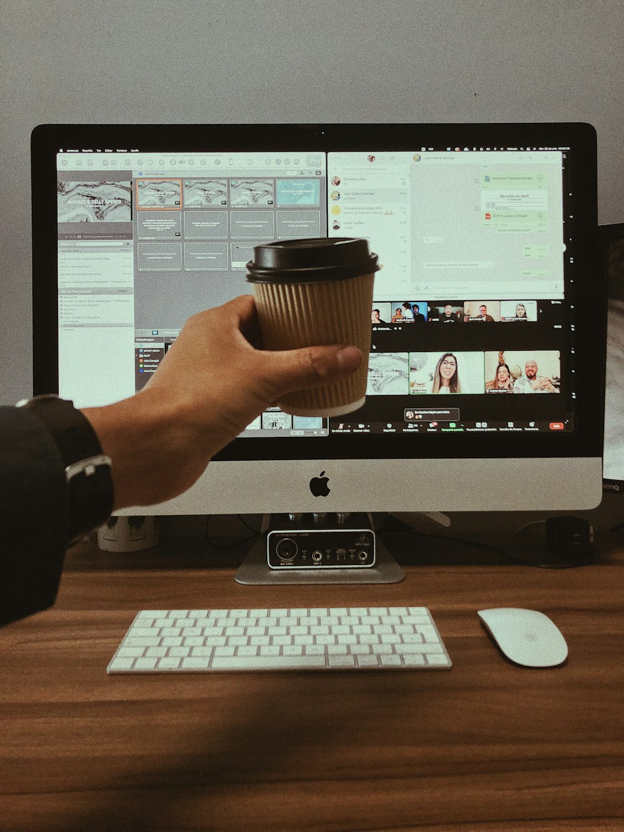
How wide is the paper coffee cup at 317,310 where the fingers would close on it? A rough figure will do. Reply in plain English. The paper coffee cup at 317,310 measures 8 centimeters across.
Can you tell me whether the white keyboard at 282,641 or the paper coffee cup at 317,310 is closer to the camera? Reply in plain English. Of the white keyboard at 282,641 and the paper coffee cup at 317,310, the lower depth value goes to the paper coffee cup.
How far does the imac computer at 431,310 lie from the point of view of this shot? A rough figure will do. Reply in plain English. The photo places the imac computer at 431,310 at a depth of 98 centimeters.
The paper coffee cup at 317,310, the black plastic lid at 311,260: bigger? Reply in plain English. Of the paper coffee cup at 317,310 and the black plastic lid at 311,260, the object with the longer maximum extent is the paper coffee cup.
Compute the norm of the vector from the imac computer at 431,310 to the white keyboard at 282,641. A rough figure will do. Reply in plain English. The 3D distance between the imac computer at 431,310 and the white keyboard at 282,641 comes to 38 centimeters.
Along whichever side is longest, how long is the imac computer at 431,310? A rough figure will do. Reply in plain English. A ruler laid along the imac computer at 431,310 would read about 59 centimeters.
